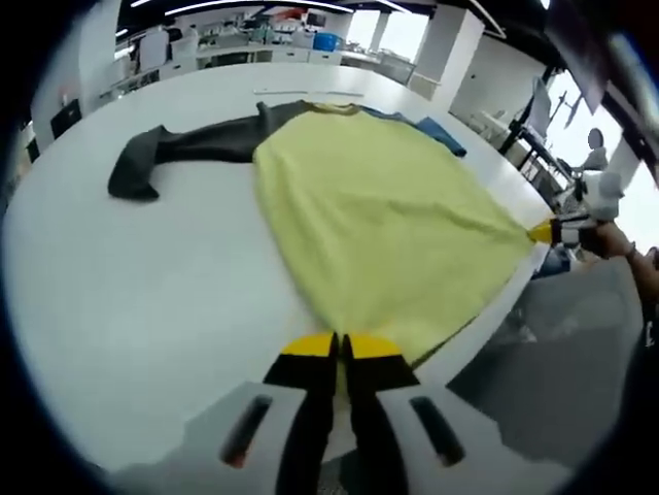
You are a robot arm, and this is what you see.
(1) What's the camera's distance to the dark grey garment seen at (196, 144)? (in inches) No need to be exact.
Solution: Around 8 inches.
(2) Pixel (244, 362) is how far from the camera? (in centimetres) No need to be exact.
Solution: Around 11 centimetres.
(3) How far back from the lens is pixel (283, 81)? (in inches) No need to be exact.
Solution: Around 19 inches.
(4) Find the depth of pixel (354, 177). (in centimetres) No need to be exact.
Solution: Around 24 centimetres.
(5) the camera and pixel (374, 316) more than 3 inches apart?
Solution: Yes.
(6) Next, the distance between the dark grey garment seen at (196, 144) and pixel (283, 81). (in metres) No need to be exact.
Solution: Around 0.42 metres.
